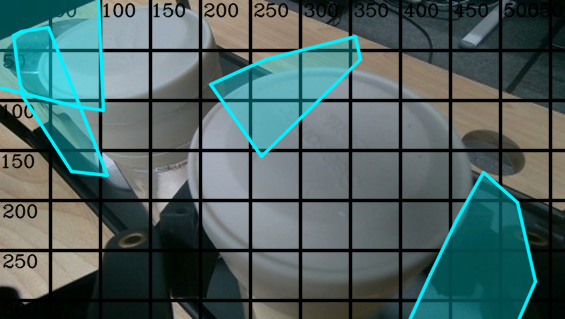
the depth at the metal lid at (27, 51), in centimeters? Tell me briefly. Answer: Roughly 14.1 centimetres from the viewpoint.
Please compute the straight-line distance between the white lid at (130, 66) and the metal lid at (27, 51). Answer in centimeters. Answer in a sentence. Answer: They're about 9.7 centimetres apart.
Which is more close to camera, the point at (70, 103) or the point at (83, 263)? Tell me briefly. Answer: the point at (70, 103)
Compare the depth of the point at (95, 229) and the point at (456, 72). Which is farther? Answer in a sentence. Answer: The point at (456, 72), it's more distant.
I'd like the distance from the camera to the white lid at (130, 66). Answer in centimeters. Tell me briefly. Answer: Somewhere near 8.9 centimetres.
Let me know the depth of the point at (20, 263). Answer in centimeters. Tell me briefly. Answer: Maybe 19.3 centimetres.
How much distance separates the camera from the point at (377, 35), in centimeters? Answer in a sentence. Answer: I'd say 155.7 centimetres.
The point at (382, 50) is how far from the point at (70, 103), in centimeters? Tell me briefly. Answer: Estimated: 31.9 centimetres.
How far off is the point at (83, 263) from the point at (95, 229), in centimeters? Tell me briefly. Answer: About 2.5 centimetres, straight-line.
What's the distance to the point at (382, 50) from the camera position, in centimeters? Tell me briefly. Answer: Around 32.6 centimetres.
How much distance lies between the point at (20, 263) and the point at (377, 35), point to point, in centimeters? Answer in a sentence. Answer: I get 170.5 centimetres.
